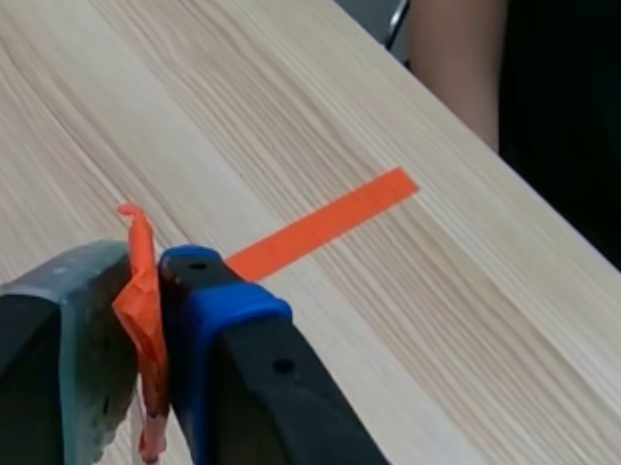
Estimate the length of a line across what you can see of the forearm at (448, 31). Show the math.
Actual size: about 7.6 cm
Endpoints: (412, 29), (503, 35)
Apparent size = sqrt((503 - 412)^2 + (35 - 29)^2) = 91 px
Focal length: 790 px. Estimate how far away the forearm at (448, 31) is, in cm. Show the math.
Distance from the camera = focal length * actual size / apparent size = 790 * 7.6 / 91 = 66.0 cm
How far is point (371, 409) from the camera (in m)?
0.380
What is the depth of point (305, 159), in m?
0.460
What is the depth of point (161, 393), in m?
0.119
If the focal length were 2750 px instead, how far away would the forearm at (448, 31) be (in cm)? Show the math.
Distance from the camera = focal length * actual size / apparent size = 2750 * 7.6 / 91 = 229.7 cm
